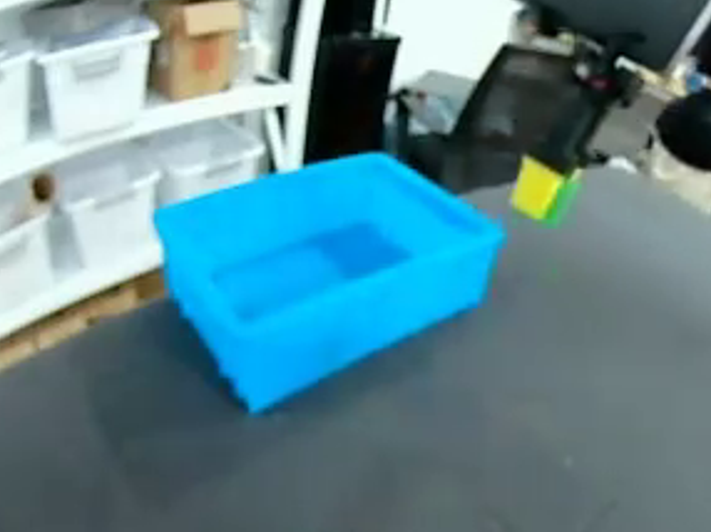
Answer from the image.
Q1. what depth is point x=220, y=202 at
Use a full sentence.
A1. Point x=220, y=202 lies at roughly 16.4 inches from the camera.

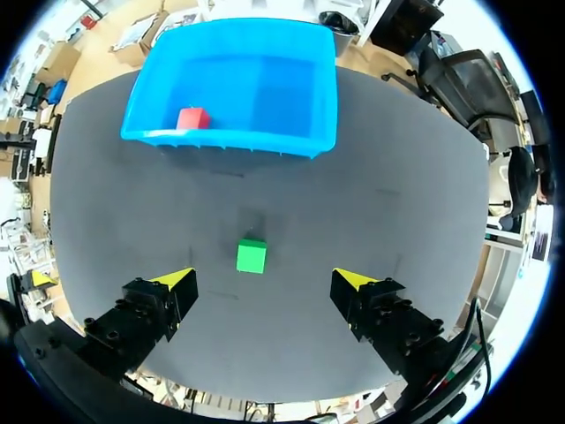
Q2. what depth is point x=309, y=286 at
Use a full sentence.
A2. Point x=309, y=286 lies at roughly 8.8 inches from the camera.

